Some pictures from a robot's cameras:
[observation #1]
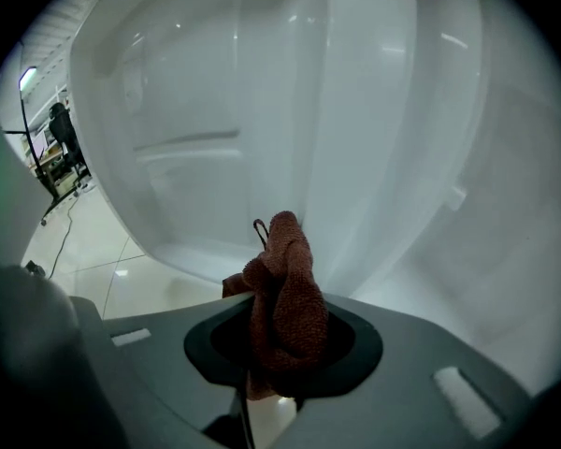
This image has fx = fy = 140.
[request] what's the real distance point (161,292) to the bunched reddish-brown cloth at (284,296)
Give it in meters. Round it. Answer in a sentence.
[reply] As the crow flies, point (161,292) to the bunched reddish-brown cloth at (284,296) is 0.32 m.
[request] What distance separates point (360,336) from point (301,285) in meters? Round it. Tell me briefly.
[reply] The Euclidean distance from point (360,336) to point (301,285) measures 0.04 m.
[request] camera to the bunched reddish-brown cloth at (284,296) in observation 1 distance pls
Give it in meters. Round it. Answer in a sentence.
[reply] Seen from the camera, the bunched reddish-brown cloth at (284,296) in observation 1 lies at a depth of 0.08 m.
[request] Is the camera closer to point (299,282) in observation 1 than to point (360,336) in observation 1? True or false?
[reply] false
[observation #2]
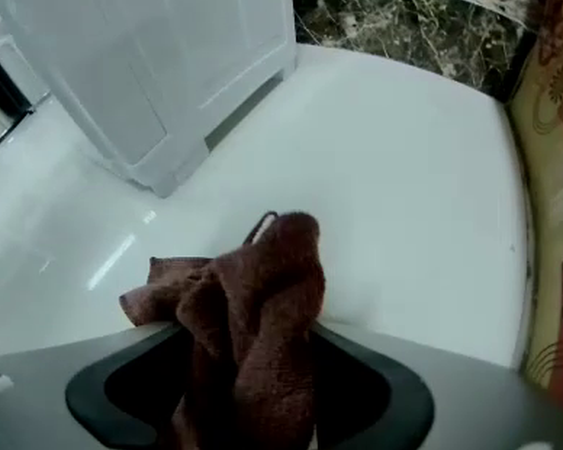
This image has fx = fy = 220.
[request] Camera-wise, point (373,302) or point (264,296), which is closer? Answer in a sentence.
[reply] Between point (373,302) and point (264,296), the one that comes first in depth is point (264,296).
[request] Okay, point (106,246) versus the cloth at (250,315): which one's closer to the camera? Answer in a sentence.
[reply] Between the cloth at (250,315) and point (106,246), the nearer to the camera turns out to be the cloth at (250,315).
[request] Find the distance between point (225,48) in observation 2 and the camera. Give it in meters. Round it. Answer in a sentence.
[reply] Point (225,48) in observation 2 lies at roughly 0.18 m from the camera.
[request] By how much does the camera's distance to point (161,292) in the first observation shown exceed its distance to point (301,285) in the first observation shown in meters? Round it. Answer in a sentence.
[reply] Point (161,292) in the first observation shown is farther from the camera than point (301,285) in the first observation shown by 0.15 m.
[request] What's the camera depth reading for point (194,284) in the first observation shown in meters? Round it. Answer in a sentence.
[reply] Seen from the camera, point (194,284) in the first observation shown lies at a depth of 0.25 m.
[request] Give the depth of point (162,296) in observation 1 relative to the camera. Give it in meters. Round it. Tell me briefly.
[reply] The camera depth at point (162,296) in observation 1 is 0.23 m.
